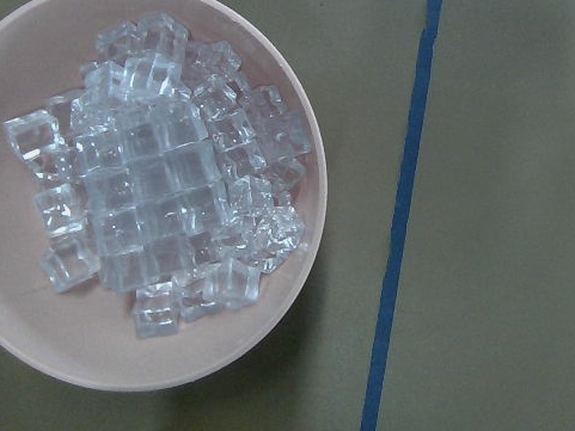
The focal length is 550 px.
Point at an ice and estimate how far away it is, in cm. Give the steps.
Position in the image: (68, 263)
Endpoints: (47, 276), (89, 250)
Span in the image = sqrt((89 - 47)^2 + (276 - 250)^2) = 49 px
Actual span: about 2.8 cm
Distance from the camera = focal length * actual span / span in the image = 550 * 2.8 / 49 = 31.4 cm
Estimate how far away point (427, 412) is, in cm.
35.7
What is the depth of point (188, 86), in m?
0.309
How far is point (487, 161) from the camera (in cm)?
35.2
